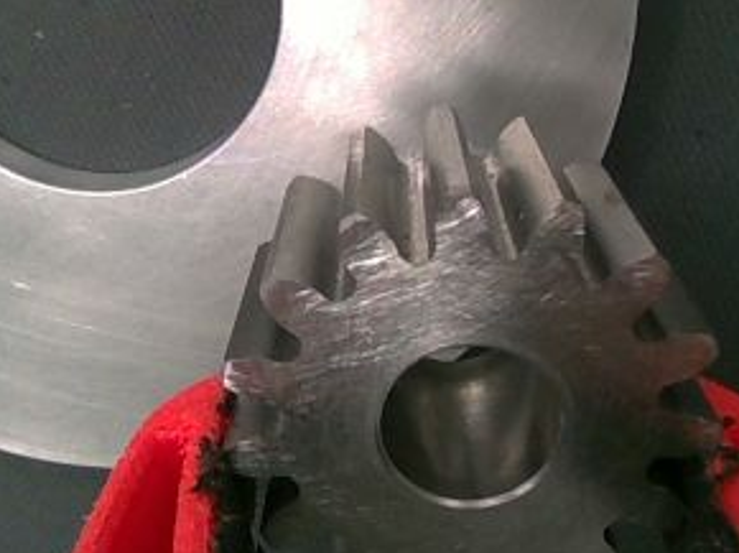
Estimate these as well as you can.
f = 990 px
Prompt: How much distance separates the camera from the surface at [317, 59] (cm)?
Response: The depth is 12.1 cm.

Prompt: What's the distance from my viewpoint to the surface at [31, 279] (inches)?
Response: It's roughly 5.2 in from the lens.

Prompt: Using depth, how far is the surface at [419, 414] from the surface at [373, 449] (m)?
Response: Close to 0.007 m.

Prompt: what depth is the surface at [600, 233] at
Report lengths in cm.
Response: Close to 8.1 cm.

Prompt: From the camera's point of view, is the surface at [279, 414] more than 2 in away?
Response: yes

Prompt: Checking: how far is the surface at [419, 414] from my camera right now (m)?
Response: 0.087 m from the camera.

